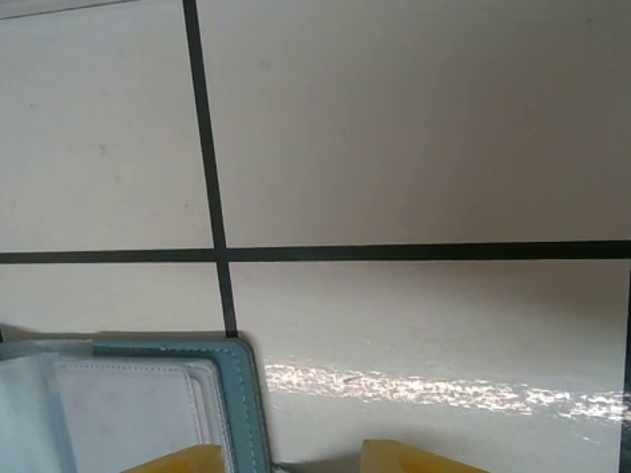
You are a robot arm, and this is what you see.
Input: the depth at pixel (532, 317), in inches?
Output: 4.8in
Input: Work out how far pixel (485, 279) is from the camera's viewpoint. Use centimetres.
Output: 12.4cm
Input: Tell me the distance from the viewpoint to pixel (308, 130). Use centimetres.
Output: 13.2cm
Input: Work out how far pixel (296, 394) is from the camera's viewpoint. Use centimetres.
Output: 14.7cm
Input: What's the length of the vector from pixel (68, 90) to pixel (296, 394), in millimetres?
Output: 111mm
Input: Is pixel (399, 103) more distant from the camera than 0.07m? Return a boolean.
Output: true
